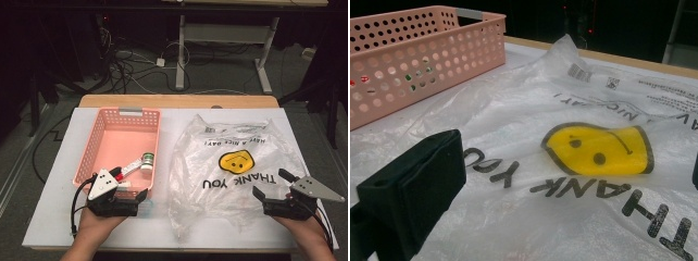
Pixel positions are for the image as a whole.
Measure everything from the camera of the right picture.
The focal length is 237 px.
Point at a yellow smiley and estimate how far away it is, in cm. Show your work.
Pixel: (598, 149)
Edge pixels: (542, 146), (652, 153)
Size in pixels = √((652 - 542)² + (153 - 146)²) = 110 px
Actual size ≈ 11.2 cm
Depth = focal length × actual size / size in pixels = 237 × 11.2 / 110 = 24.1 cm
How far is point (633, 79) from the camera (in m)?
0.34
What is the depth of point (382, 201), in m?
0.06
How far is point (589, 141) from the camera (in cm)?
24.6
